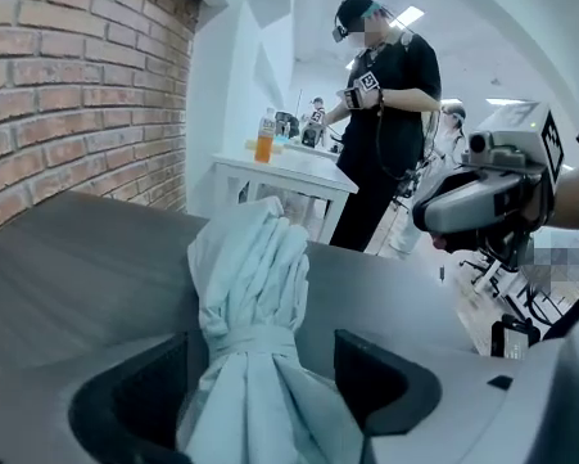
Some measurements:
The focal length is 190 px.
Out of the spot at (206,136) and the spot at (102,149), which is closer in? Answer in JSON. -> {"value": "spot at (102,149)"}
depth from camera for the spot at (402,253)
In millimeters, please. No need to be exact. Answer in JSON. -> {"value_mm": 1935}
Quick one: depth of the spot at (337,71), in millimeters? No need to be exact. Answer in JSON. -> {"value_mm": 3396}
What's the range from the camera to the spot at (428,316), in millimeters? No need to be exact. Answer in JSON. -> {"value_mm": 225}
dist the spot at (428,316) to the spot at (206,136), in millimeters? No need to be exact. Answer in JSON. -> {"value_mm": 987}
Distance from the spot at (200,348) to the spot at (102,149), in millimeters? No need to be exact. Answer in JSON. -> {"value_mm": 584}
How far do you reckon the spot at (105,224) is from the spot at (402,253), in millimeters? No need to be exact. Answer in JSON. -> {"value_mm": 2283}
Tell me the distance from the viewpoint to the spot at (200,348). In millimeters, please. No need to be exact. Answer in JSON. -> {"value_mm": 134}
